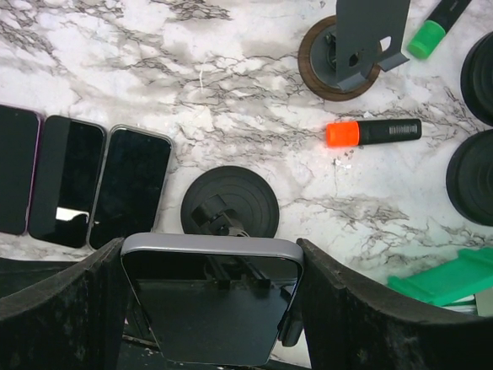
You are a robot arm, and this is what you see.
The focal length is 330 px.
To bring the green marker near (x=430, y=37) toward the phone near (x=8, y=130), should the gripper drag it leftward in the image?
A: yes B: no
A: yes
If the image were flipped left-to-right, on which side of the phone would the brown disc be, right or left?
A: right B: left
B: left
Sorting by position in the frame with the lowest in the image listed first, which of the phone or the green marker near (x=430, y=37) comes first?
A: the green marker B: the phone
B: the phone
Compared with the green marker near (x=430, y=37), which side edge of the frame is the orange-capped marker near (x=355, y=132) closer to, right or left?
A: right B: left
B: left
If you scatter-plot the objects' pixel coordinates on matplotlib's default y-up axes without inverting them, which of the phone or the green marker near (x=430, y=37) is plotted higher?
A: the phone B: the green marker
A: the phone
If the gripper's shell got scuffed by the orange-capped marker near (x=355, y=132), which side, left or right in the camera's view, would the scuff least likely be on?
A: left B: right
A: left
